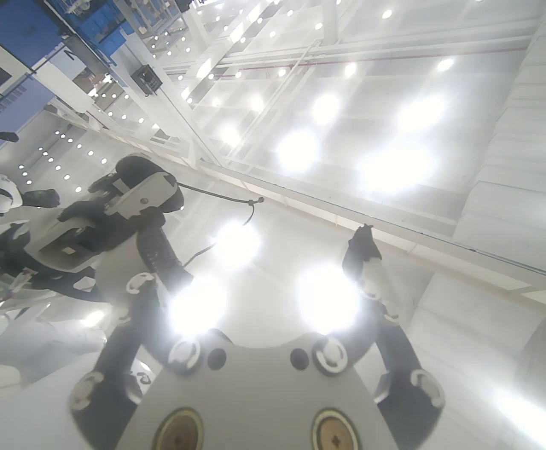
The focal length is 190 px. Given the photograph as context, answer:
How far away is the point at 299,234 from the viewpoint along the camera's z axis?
3327 mm

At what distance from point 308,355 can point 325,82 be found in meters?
5.47

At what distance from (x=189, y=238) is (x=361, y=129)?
14.306 feet

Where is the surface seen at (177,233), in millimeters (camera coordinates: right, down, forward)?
(-2137, 244, 4774)

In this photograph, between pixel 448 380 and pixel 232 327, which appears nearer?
pixel 448 380

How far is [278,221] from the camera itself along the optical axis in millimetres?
3635

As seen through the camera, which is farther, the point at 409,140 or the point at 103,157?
the point at 103,157

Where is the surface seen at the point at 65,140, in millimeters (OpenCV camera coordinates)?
(-6753, -2844, 6524)

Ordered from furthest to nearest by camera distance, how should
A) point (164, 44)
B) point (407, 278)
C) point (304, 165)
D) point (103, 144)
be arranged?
1. point (103, 144)
2. point (164, 44)
3. point (304, 165)
4. point (407, 278)

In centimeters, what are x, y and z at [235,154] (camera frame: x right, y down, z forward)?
(-57.0, -144.9, 394.8)

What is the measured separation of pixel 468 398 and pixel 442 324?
1.755 feet

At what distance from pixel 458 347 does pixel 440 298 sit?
455mm

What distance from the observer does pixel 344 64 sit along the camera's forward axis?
4.20 meters

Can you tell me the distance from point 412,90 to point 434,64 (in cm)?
56.1

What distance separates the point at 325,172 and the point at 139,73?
3006 millimetres

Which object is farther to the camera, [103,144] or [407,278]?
[103,144]

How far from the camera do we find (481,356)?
1.60 metres

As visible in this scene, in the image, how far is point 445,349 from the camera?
1.70 m

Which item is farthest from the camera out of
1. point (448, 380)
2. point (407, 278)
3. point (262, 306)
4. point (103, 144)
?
point (103, 144)

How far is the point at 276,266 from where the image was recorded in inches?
130.26

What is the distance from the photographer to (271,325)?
2817 mm

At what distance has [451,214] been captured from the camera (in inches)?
93.72

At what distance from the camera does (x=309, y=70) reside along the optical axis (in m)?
4.36
